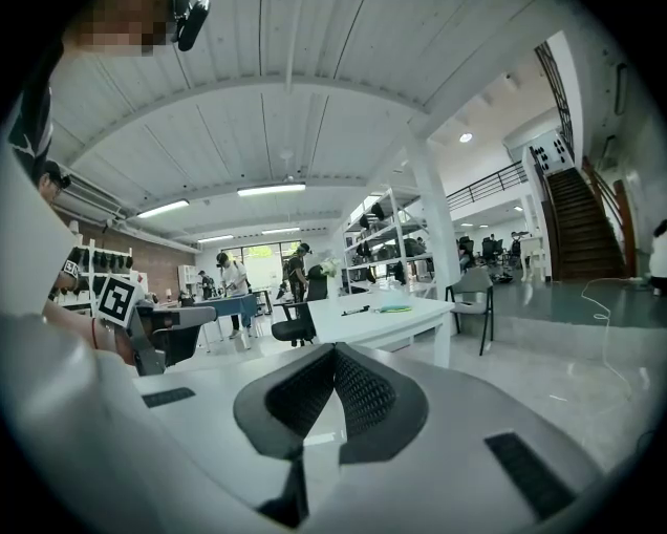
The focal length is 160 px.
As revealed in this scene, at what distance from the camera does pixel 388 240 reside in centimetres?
277.4

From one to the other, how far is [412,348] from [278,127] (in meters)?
3.164

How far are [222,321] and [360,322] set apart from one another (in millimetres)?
4256

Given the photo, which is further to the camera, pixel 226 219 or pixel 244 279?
pixel 226 219

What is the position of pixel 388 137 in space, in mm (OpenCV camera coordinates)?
(851, -2005, 1991)

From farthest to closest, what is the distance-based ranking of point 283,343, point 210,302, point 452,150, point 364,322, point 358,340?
point 452,150, point 283,343, point 210,302, point 364,322, point 358,340

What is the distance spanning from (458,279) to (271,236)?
15.536 feet

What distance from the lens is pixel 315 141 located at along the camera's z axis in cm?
194.7

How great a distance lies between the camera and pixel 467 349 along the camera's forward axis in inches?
48.58

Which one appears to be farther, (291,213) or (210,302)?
(291,213)

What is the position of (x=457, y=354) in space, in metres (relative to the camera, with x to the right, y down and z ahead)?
(1.232, 0.868, 1.221)

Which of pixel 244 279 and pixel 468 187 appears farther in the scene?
pixel 468 187

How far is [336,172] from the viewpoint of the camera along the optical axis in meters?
2.832

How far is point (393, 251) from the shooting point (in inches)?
85.49

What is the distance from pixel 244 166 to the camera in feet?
7.072

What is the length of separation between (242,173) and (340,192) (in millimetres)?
2221

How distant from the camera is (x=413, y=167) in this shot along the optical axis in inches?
71.27

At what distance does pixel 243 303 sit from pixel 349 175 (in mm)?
3042

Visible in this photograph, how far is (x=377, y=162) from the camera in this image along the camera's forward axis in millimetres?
2570

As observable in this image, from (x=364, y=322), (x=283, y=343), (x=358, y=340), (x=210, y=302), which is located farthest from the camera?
(x=283, y=343)

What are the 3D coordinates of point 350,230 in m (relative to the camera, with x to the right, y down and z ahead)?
(0.364, -0.774, 3.284)

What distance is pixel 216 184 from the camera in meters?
2.360

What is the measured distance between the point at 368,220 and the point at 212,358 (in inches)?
124.12
